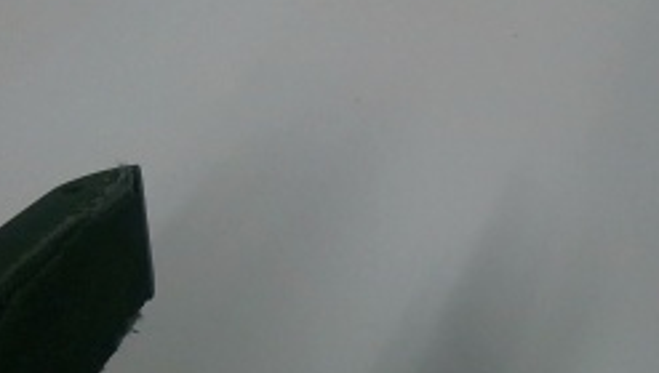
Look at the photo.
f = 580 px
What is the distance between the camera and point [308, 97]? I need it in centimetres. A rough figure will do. 22 centimetres
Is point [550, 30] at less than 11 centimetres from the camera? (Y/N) N
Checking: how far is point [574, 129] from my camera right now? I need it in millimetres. 204 millimetres
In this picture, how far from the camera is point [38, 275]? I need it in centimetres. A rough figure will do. 7 centimetres
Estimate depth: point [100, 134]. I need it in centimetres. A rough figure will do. 21 centimetres
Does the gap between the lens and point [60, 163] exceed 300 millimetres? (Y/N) N
